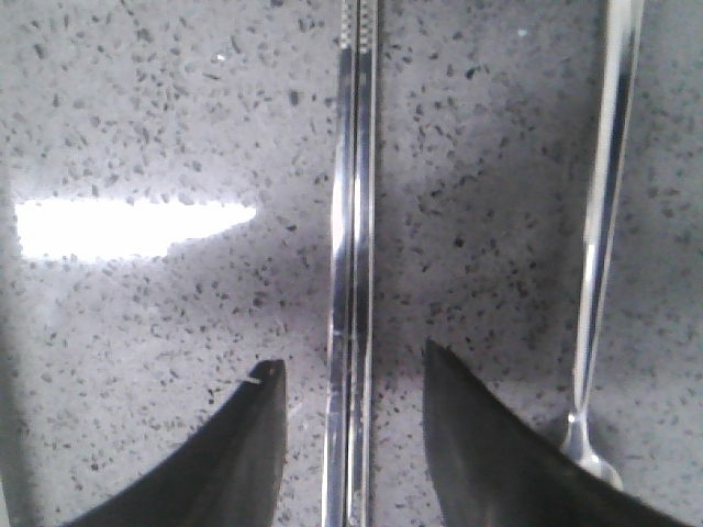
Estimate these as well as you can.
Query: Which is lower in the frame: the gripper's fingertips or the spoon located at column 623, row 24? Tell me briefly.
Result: In the frame, the gripper's fingertips appear lower than the spoon located at column 623, row 24.
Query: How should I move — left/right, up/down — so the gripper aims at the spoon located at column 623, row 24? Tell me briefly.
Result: Jog 2.4 inches right and 3.0 inches up.
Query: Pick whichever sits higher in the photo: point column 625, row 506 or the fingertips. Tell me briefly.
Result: The fingertips are higher in the photo.
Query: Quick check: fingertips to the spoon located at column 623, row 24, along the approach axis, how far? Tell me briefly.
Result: 1.6 inches more.
